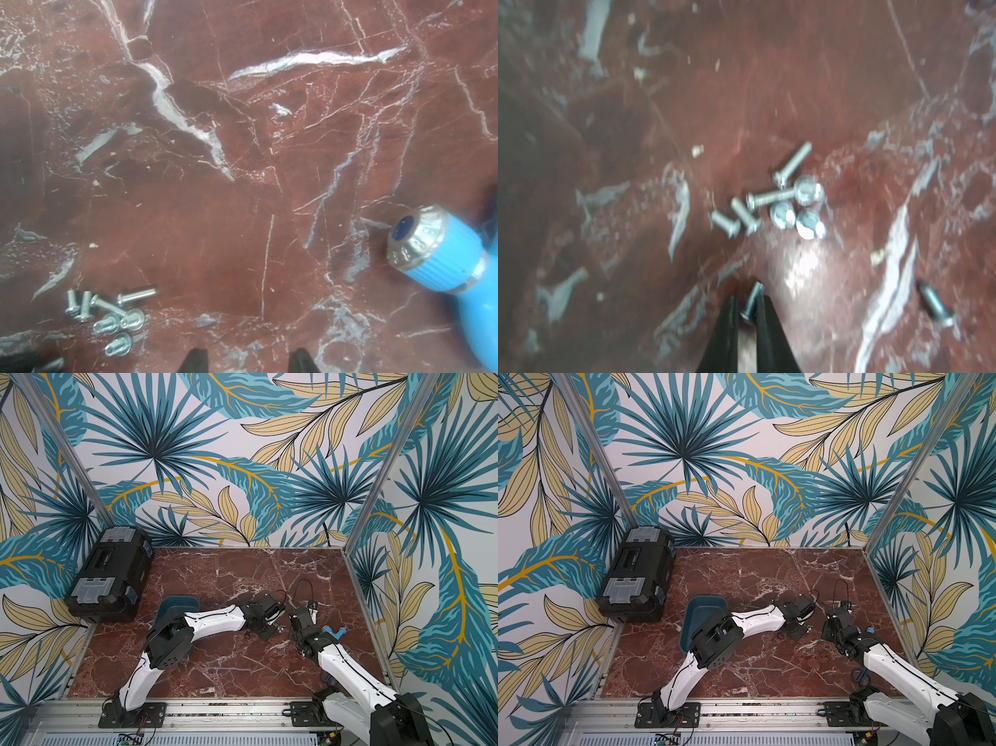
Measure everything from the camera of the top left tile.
The alignment correction needed for the blue plastic tap seen at x=453, y=257 in the end effector's frame is 3.9 in to the right and 0.3 in up.
The distance from the camera to the blue plastic tap seen at x=453, y=257 comes out to 5.3 in.
